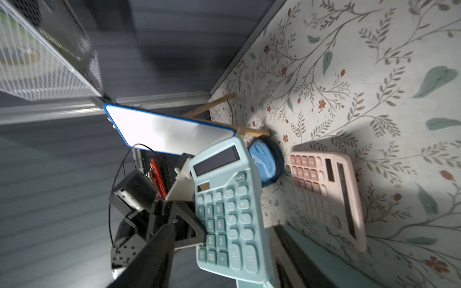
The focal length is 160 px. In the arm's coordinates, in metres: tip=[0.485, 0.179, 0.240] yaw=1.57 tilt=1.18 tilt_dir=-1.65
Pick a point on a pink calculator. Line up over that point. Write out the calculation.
Pink calculator: pixel (329, 194)
Spot straight below the gripper: (419, 160)
Offset right in the image: about -0.065 m
Offset up in the image: about -0.087 m
Image right, in the arm's axes = (cos(yaw), sin(yaw)) = (cos(1.57), sin(1.57)) = (0.001, 1.000)
Image up, in the arm's axes = (-sin(yaw), cos(yaw)) = (-1.000, 0.001)
Move = offset right * image right + offset up * image up = -0.065 * (0.001, 1.000) + (-0.087) * (-1.000, 0.001) = (0.087, -0.065) m
Goal = tip + move = (0.485, 0.179) + (0.087, -0.065) = (0.572, 0.114) m
Length of the move = sqrt(0.087^2 + (-0.065)^2) = 0.109 m
Lined up before the move (within 0.02 m)? 0.109 >= 0.02, so no
